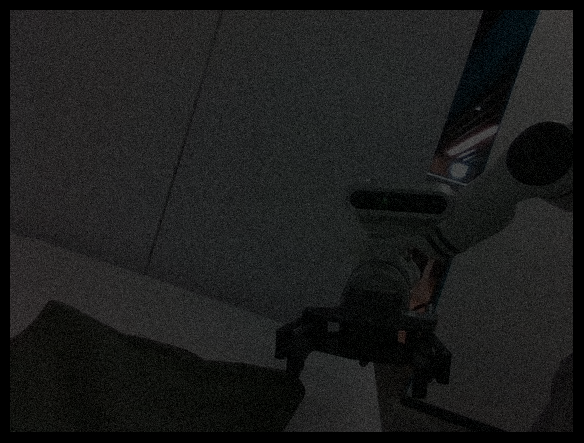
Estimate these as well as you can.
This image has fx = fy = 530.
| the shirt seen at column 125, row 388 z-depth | 33.9 cm |
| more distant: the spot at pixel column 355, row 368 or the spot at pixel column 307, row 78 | the spot at pixel column 307, row 78 |
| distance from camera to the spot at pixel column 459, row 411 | 223.3 cm |
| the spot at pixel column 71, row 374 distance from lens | 34.4 cm |
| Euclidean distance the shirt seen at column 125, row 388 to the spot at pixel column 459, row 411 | 217.0 cm |
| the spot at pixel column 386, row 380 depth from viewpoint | 255.2 cm |
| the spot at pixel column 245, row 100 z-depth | 84.9 cm |
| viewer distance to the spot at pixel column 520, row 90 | 228.6 cm |
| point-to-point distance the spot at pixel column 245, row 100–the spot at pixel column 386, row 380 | 201.8 cm |
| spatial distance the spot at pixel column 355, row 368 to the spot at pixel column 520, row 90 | 196.6 cm |
